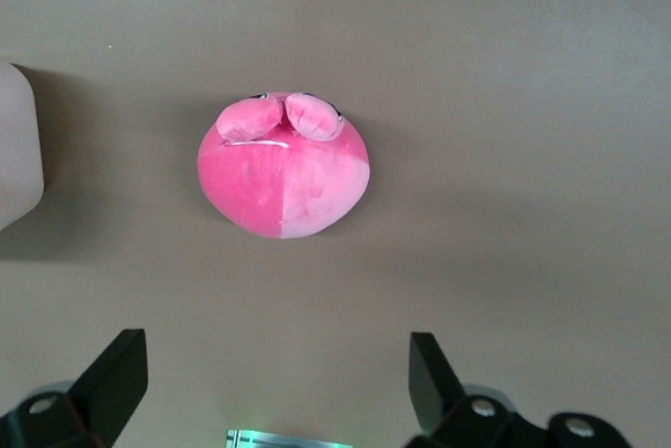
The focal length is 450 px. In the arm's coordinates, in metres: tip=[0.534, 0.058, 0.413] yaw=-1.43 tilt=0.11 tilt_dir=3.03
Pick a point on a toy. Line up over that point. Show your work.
Toy: pixel (282, 163)
Going straight down, the gripper lands at: (306, 177)
Error right in the image ≈ -0.022 m
Error up in the image ≈ 0.015 m
Image right, in the arm's axes = (cos(yaw), sin(yaw)) = (cos(-1.43), sin(-1.43)) = (0.140, -0.990)
Image up, in the arm's axes = (-sin(yaw), cos(yaw)) = (0.990, 0.140)
Move = error right * image right + error up * image up = -0.022 * (0.140, -0.990) + 0.015 * (0.990, 0.140) = (0.012, 0.024) m
Goal = tip + move = (0.534, 0.058) + (0.012, 0.024) = (0.546, 0.082) m
Length of the move = sqrt(0.012^2 + 0.024^2) = 0.027 m
Lined up already (within 0.02 m)? 0.027 >= 0.02, so no
